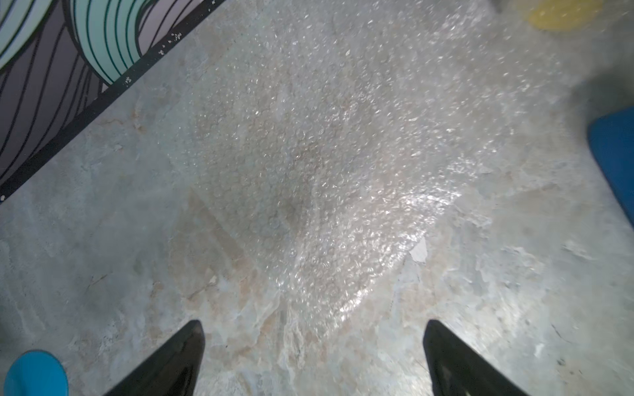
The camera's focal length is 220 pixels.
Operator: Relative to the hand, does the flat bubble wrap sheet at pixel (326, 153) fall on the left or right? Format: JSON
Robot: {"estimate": "right"}
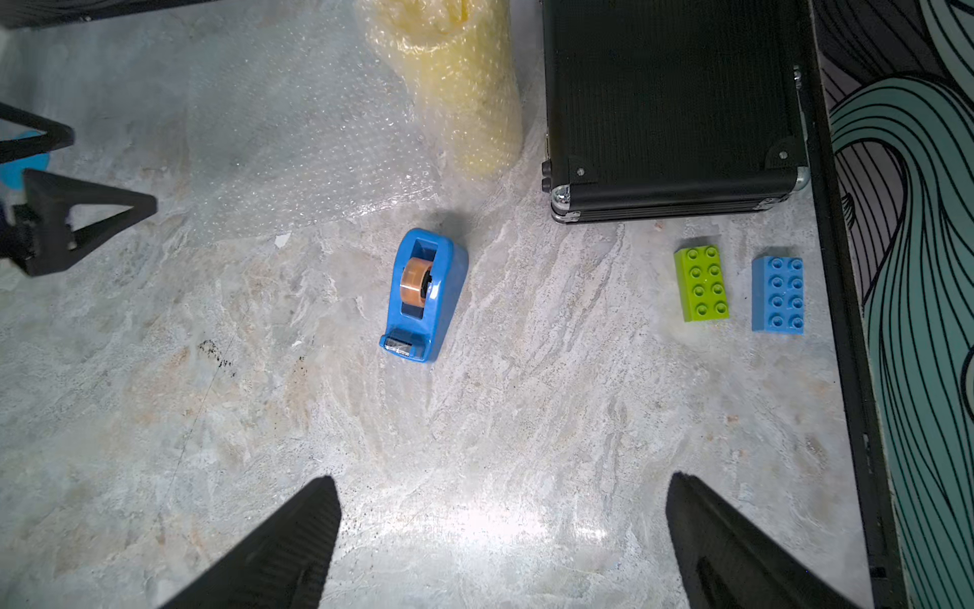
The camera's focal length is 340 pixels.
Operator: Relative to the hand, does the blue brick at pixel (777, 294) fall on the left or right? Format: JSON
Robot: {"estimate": "right"}
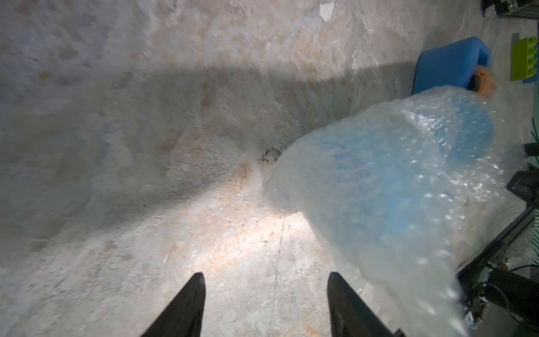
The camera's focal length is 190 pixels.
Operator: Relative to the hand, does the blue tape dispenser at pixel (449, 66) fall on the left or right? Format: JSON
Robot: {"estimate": "right"}
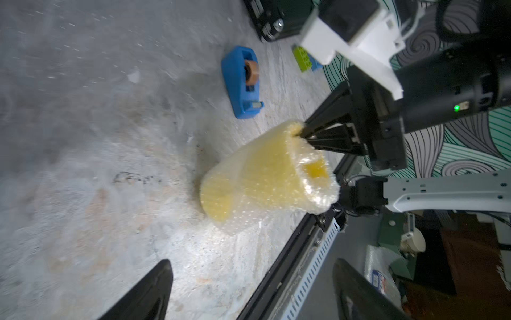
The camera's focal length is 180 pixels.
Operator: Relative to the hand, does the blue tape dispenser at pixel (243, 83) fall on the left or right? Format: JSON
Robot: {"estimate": "left"}
